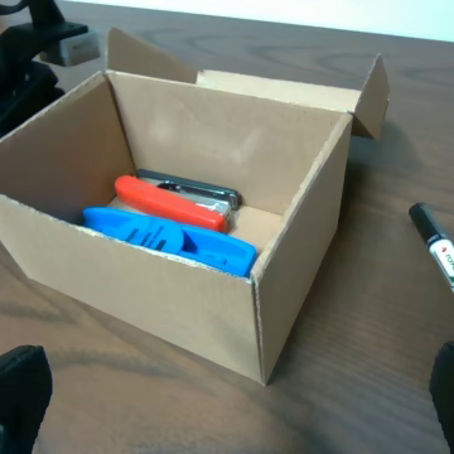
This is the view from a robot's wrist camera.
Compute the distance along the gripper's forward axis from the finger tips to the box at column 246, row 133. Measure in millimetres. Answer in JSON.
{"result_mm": 209}
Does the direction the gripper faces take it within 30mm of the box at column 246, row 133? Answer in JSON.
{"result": true}
